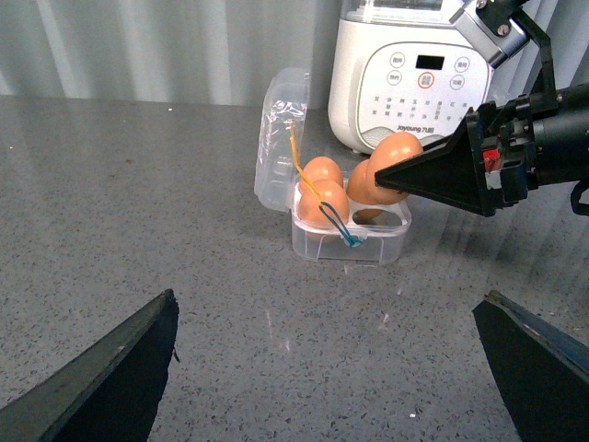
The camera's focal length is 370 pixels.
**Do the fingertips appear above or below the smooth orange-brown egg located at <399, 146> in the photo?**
In the photo, the fingertips are below the smooth orange-brown egg located at <399, 146>.

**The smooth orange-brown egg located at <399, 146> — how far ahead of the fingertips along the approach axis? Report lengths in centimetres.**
19.5 centimetres in the pointing direction.

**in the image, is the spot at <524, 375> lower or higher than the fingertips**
The spot at <524, 375> is lower in the image.

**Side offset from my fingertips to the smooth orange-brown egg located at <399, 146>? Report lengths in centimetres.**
Best guess: 7.2 centimetres to the right.

